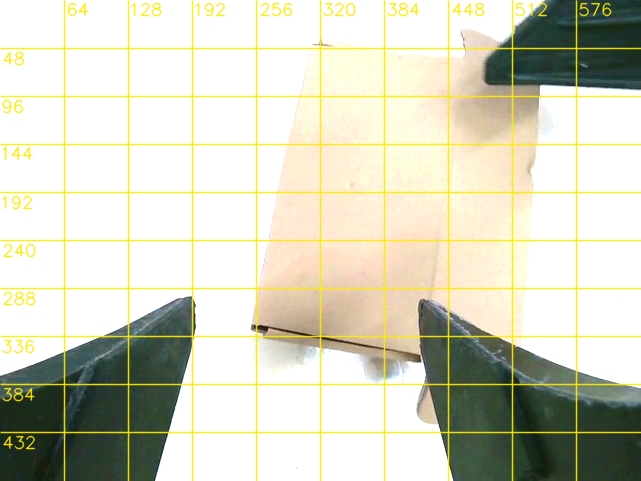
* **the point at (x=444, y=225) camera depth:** 210mm
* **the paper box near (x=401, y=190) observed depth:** 215mm
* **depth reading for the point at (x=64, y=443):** 73mm
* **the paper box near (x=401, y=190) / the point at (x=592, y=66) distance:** 99mm
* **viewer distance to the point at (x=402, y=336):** 204mm
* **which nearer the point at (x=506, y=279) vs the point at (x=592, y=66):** the point at (x=592, y=66)
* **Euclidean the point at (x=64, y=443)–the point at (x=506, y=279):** 196mm
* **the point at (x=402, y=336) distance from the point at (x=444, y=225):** 63mm
